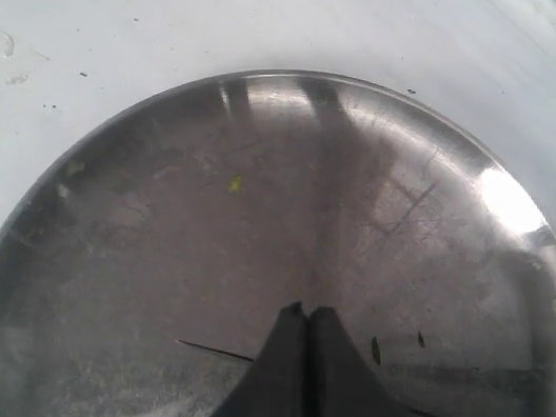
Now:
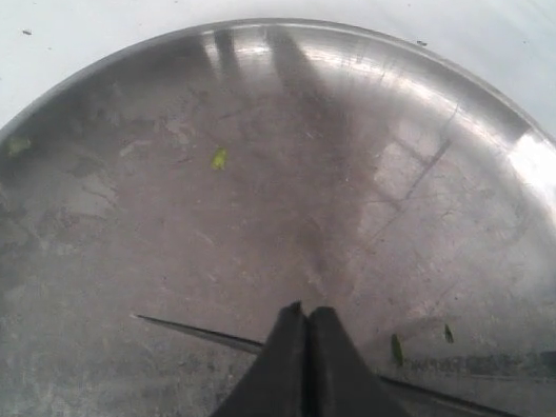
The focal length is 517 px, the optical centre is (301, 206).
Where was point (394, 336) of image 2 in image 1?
[374, 339]
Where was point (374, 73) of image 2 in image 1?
[368, 117]
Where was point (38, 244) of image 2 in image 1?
[86, 248]
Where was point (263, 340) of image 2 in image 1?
[265, 337]
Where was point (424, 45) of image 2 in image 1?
[413, 94]
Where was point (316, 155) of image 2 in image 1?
[316, 184]
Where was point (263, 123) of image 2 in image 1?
[273, 156]
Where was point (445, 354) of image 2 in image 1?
[417, 359]
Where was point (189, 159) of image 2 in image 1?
[210, 183]
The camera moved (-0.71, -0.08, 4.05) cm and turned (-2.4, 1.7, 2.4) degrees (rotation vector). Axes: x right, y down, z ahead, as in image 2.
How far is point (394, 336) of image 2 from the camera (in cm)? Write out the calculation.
In image 1: (374, 339)
Lens distortion: small
With the camera's turn undone = (374, 339) rotated by (2.4, -1.7, -2.4) degrees = (363, 313)
Shift in x = 363 − 394 = -31 px
Pixels from centre = 363 − 301 = 62 px
Depth = (focal length × move right − pixels from centre × move ahead) ÷ shift = (517 × (-0.71) − 62 × 4.05) ÷ (-31) = (-367.07 − 251.1) ÷ (-31) = -618.17 ÷ (-31) = 19.9 cm
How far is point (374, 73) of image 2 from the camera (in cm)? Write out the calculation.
In image 1: (368, 117)
Lens distortion: small
With the camera's turn undone = (368, 117) rotated by (2.4, -1.7, -2.4) degrees = (349, 92)
Shift in x = 349 − 374 = -25 px
Pixels from centre = 349 − 301 = 48 px
Depth = (focal length × move right − pixels from centre × move ahead) ÷ shift = (517 × (-0.71) − 48 × 4.05) ÷ (-25) = (-367.07 − 194.4) ÷ (-25) = -561.47 ÷ (-25) = 22.5 cm
